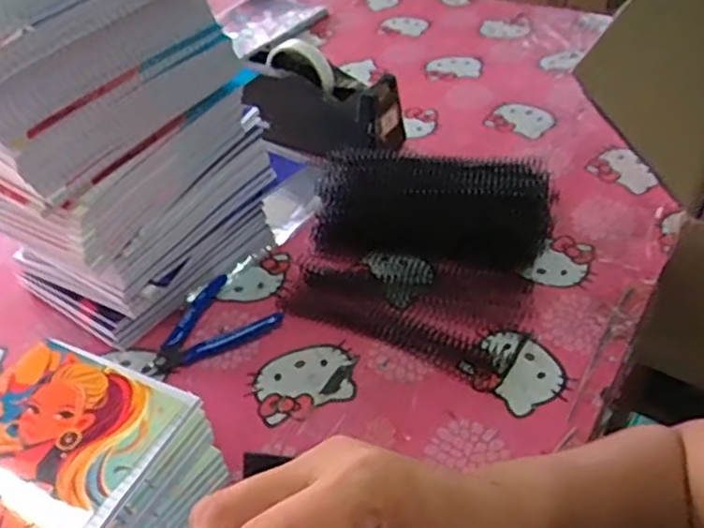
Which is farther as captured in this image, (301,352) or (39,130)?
(301,352)

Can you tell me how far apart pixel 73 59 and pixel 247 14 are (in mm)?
723

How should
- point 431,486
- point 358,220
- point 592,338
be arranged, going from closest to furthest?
point 431,486
point 592,338
point 358,220

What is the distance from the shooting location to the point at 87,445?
0.466m

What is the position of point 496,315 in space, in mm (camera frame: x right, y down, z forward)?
(129, 45, 610)

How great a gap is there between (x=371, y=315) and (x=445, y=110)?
0.439m

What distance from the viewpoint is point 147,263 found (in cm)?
57.9

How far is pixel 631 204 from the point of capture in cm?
70.6

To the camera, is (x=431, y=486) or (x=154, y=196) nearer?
(x=431, y=486)

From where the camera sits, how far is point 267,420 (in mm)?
543

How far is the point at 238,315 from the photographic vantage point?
24.77 inches

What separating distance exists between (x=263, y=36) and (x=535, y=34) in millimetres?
437

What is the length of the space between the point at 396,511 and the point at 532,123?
72.8 centimetres

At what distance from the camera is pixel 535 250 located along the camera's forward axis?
2.165 feet

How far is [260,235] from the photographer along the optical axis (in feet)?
2.299

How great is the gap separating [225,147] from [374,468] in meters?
0.473

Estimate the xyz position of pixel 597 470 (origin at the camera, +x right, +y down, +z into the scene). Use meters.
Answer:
(0.117, 0.098, 0.326)

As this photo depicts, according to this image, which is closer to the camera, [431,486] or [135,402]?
[431,486]

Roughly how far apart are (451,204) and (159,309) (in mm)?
288

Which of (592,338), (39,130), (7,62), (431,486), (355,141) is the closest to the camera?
(431,486)

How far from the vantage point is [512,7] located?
1.097 metres

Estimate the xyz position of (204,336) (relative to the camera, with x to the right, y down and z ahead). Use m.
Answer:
(-0.130, 0.064, 0.605)

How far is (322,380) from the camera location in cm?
57.3
